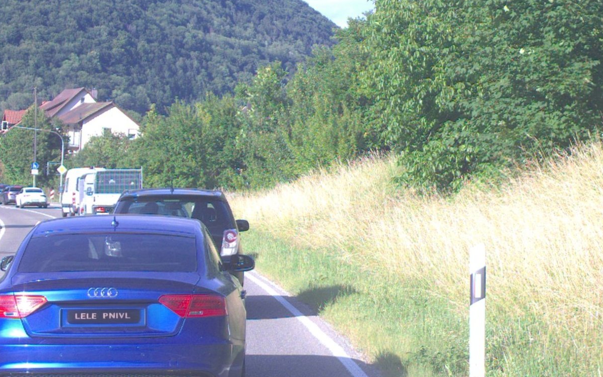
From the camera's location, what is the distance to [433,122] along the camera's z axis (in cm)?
4255

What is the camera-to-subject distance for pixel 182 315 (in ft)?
35.3

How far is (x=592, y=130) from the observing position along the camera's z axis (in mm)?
34216

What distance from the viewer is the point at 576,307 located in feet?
50.4

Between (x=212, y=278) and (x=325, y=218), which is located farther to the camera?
(x=325, y=218)

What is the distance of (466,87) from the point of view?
40.3 meters

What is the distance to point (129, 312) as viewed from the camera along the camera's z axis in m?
10.8

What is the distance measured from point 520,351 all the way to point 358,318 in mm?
6685

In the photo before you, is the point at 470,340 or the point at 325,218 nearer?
the point at 470,340

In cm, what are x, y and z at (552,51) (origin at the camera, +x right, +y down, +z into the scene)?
(474, -257, 3266)

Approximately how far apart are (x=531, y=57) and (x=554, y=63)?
50 cm

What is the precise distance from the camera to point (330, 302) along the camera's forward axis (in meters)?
23.4

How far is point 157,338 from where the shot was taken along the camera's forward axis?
423 inches

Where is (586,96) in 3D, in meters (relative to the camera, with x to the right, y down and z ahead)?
(5.40, -1.74, 32.78)

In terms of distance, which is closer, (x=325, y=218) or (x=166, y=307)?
(x=166, y=307)

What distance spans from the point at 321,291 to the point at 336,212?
52.8 ft

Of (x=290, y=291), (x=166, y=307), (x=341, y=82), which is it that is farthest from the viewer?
(x=341, y=82)

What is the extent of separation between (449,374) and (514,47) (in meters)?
20.6

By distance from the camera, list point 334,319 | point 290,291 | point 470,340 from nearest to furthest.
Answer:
point 470,340, point 334,319, point 290,291

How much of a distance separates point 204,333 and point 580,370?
2926 millimetres

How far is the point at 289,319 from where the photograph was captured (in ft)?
69.5

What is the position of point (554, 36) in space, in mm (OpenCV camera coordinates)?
(5151, -3081, 35177)

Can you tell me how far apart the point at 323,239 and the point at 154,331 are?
2745 centimetres
